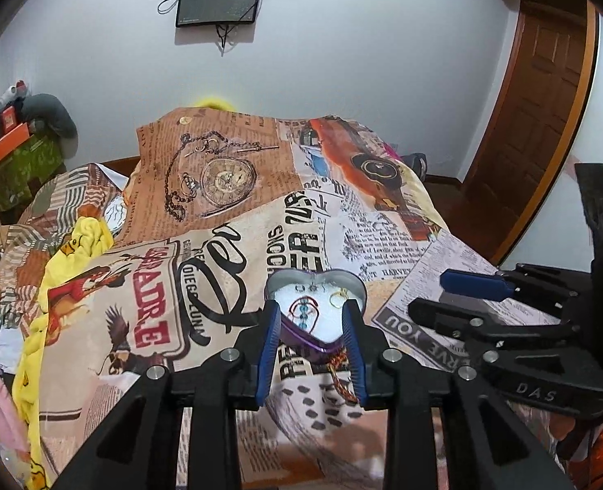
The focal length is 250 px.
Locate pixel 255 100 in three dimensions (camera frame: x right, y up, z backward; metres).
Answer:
(-0.264, 0.797, -1.209)

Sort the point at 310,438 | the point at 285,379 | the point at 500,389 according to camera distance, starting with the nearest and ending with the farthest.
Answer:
1. the point at 500,389
2. the point at 310,438
3. the point at 285,379

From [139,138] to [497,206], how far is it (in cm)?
223.8

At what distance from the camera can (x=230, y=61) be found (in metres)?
1.01

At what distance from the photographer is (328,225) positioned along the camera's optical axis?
0.35 m

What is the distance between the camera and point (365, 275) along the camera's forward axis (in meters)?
0.30

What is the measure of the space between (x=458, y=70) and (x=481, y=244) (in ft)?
4.24

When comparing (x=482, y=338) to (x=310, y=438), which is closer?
(x=482, y=338)

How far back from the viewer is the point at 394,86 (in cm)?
128.1

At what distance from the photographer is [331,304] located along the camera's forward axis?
24.4 centimetres

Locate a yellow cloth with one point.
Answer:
[83, 243]

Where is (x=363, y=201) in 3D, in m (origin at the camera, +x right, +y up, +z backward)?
(0.124, 0.088, -0.493)

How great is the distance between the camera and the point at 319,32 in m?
0.98

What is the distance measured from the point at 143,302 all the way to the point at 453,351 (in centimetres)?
34.3

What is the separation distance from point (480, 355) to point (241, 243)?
0.31 m

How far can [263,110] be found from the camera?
4.142 ft

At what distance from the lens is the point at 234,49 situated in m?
0.96

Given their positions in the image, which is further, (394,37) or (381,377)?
(394,37)

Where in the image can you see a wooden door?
(529, 116)
